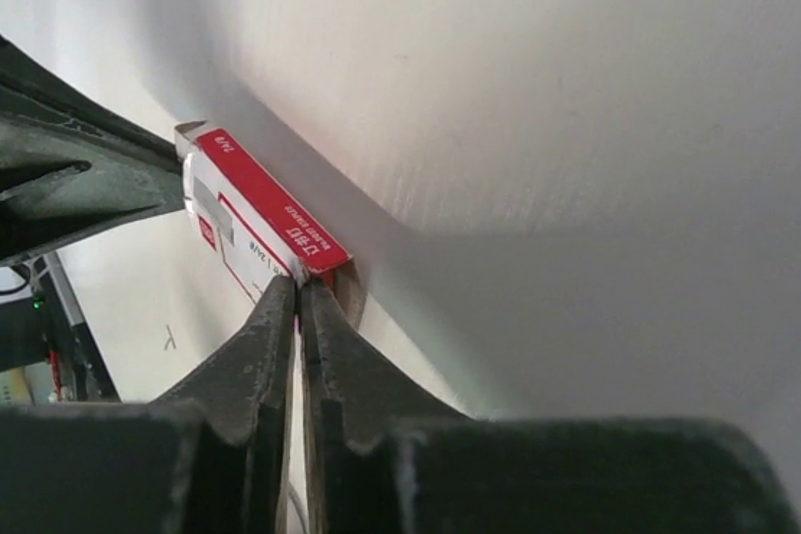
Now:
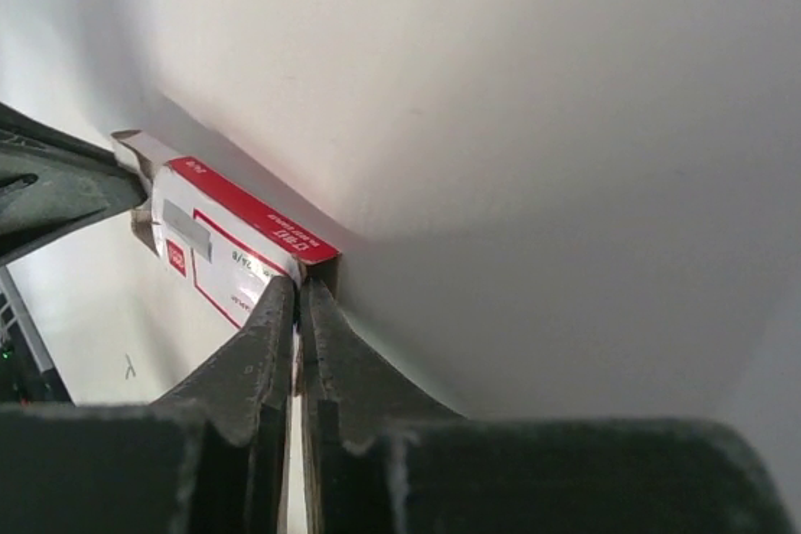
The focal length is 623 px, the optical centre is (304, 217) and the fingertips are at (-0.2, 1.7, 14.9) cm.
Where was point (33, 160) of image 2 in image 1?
[88, 148]
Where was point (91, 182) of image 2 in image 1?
[148, 176]
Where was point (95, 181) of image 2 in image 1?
[152, 175]
